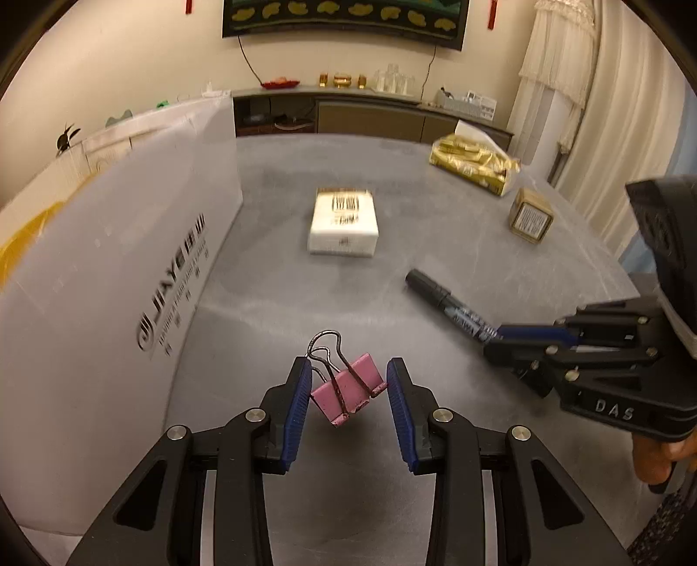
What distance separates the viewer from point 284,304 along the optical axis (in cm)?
18.1

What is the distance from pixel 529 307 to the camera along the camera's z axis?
0.199 meters

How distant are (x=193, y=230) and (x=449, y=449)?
181mm

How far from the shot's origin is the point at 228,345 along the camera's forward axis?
0.156 m

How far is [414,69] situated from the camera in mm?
1198

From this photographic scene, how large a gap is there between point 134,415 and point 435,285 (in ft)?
0.660

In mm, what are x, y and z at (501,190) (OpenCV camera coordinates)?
(228, -155, 330)

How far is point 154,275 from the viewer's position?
0.111 metres

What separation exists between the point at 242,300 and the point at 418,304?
4.96 inches

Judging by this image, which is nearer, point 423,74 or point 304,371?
point 304,371

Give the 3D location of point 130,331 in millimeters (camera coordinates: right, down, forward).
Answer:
(-99, 17, 92)

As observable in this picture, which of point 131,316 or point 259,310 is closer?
point 131,316

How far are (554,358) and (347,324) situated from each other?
0.418 ft

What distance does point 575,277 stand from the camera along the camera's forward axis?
0.785ft

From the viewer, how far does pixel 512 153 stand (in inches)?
51.21

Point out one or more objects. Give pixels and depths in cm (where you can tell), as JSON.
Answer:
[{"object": "pink binder clip", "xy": [349, 392], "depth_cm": 11.4}, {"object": "table", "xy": [436, 196], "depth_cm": 30.8}, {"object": "white carton", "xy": [109, 261]}]

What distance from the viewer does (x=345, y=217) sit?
210 mm

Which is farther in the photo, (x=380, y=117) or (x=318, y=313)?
(x=380, y=117)
